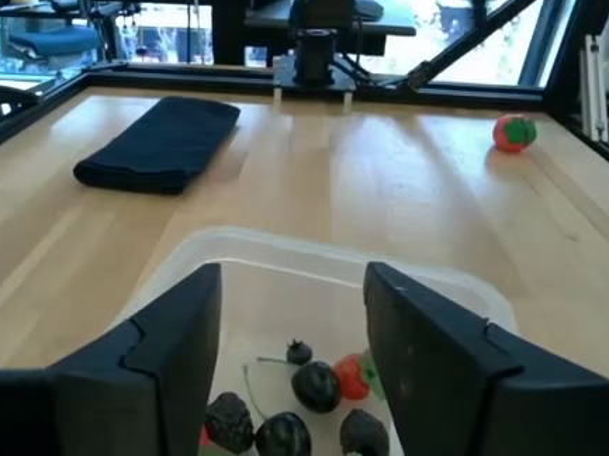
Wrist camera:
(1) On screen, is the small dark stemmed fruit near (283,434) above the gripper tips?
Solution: no
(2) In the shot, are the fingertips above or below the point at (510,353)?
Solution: above
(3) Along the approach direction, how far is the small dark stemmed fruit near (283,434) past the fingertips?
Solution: approximately 6.9cm
